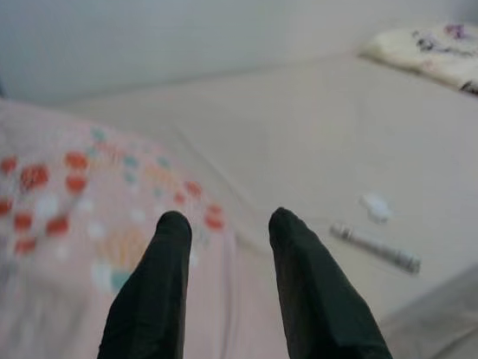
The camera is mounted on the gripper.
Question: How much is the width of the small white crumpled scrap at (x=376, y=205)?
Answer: About 69mm

